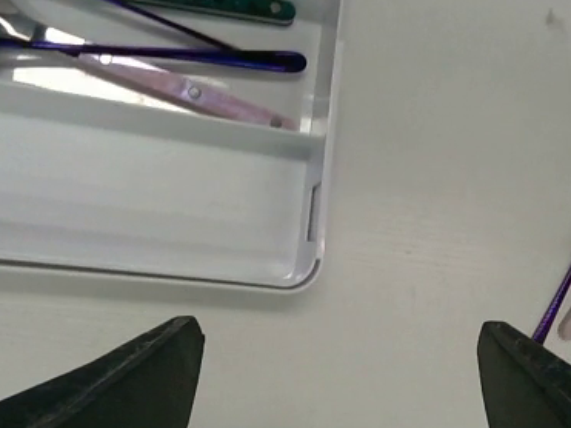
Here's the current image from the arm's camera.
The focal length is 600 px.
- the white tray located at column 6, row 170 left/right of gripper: left
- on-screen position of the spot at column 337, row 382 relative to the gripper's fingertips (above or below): below
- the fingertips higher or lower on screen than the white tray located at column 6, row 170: lower
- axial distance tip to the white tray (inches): 5.6
